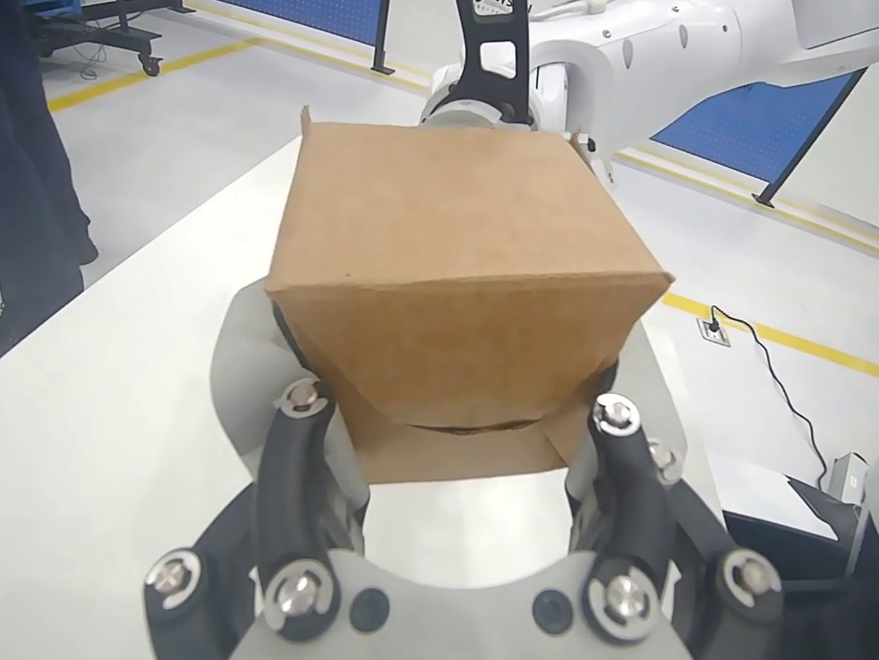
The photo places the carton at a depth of 0.090 meters.
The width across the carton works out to 0.074 meters.
